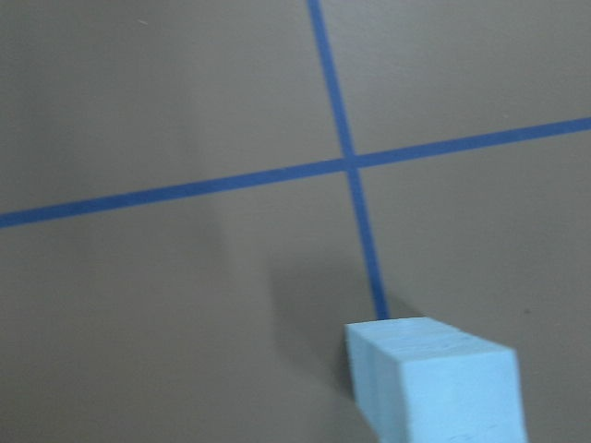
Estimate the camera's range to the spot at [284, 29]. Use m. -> 0.306 meters.
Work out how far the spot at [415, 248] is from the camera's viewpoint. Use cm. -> 30.7 centimeters.
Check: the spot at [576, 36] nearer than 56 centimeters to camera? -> Yep.
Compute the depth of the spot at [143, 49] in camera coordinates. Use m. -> 0.297 meters.
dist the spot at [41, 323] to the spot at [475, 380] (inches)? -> 10.4 inches.
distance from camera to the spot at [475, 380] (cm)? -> 18.8 centimeters.
